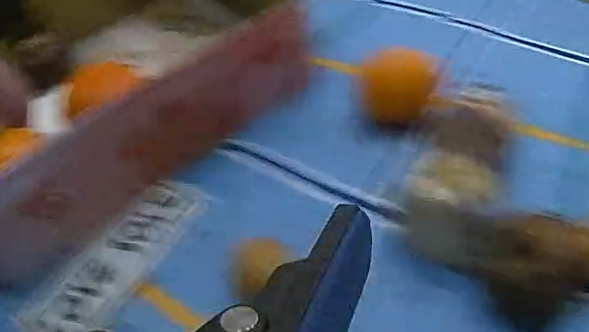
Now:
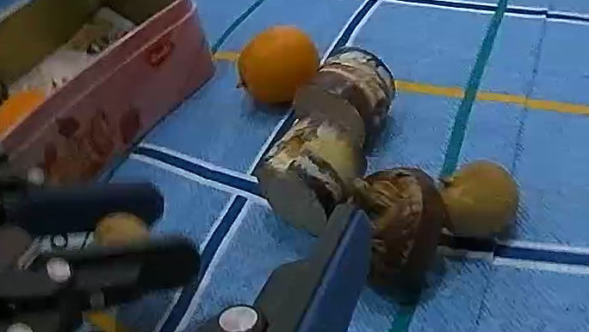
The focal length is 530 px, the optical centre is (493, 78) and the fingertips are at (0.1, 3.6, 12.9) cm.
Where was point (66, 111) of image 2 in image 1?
[173, 97]
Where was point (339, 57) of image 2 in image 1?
[463, 90]
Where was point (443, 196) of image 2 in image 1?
[576, 242]
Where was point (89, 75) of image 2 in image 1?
[199, 61]
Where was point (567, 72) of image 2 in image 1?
out of view
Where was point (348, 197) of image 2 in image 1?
[492, 235]
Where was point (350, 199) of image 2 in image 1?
[498, 237]
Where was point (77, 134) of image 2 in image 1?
[176, 121]
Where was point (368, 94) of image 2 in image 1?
[497, 133]
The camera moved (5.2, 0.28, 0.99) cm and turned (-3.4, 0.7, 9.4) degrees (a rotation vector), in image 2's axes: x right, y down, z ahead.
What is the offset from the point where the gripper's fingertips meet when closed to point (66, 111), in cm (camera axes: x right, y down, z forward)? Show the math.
In image 1: (173, 97)
Lens distortion: too large to triangulate
Depth ≈ 17.2 cm
Right of the camera ≈ -18.3 cm
Down from the camera ≈ 1.4 cm
Offset = (right, down, depth) − fingertips = (-18.3, 1.4, 17.2) − (0.1, 3.6, 12.9) = (-18.4, -2.2, 4.3) cm
Between the fingers? no
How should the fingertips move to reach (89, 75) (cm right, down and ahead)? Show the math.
In image 1: (199, 61)
Lens distortion: too large to triangulate
Depth ≈ 18.2 cm
Right of the camera ≈ -17.7 cm
Down from the camera ≈ -0.1 cm
Offset = (right, down, depth) − fingertips = (-17.7, -0.1, 18.2) − (0.1, 3.6, 12.9) = (-17.8, -3.7, 5.3) cm
Between the fingers? no
